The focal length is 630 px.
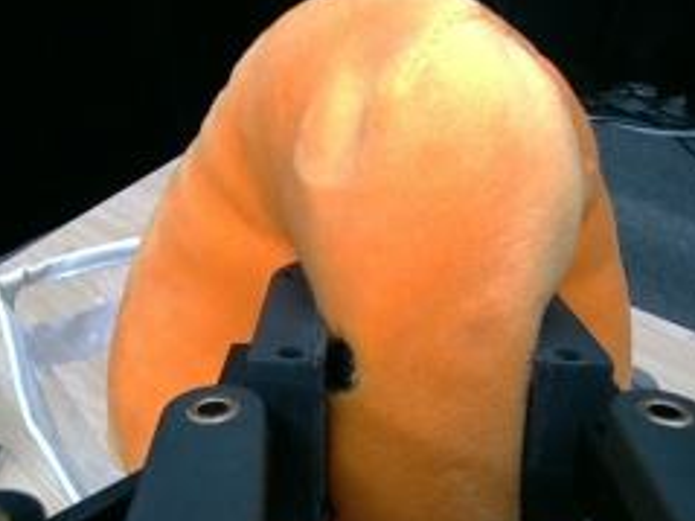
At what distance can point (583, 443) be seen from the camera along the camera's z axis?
2.97 inches

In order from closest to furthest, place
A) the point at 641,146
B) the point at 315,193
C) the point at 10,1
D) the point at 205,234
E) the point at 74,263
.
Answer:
the point at 315,193 < the point at 205,234 < the point at 74,263 < the point at 10,1 < the point at 641,146

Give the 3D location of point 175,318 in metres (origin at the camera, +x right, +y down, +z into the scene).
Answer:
(-0.033, 0.011, 0.121)

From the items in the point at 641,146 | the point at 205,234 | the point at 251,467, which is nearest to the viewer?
the point at 251,467

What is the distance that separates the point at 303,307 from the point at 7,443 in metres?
0.473

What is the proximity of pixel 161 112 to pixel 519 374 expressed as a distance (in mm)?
1404

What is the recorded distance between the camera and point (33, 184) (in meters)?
1.213

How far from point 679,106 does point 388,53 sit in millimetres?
2183

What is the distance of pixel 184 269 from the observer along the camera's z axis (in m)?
0.119

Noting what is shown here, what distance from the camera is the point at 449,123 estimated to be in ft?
0.247

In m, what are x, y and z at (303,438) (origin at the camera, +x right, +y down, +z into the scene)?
(-0.005, 0.022, 0.077)

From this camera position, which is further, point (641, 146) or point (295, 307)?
point (641, 146)

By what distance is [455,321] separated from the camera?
0.247ft

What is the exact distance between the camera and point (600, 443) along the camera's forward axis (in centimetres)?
7.3

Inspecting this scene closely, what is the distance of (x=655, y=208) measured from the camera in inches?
63.72

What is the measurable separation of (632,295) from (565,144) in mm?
1449

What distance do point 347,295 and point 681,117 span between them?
2.138m

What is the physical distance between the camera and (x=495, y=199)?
0.244ft

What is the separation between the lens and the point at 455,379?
7.6 cm

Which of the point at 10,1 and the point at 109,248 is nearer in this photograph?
the point at 109,248

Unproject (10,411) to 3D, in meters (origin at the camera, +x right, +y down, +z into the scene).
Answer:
(-0.267, 0.120, 0.491)

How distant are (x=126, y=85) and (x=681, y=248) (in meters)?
1.293
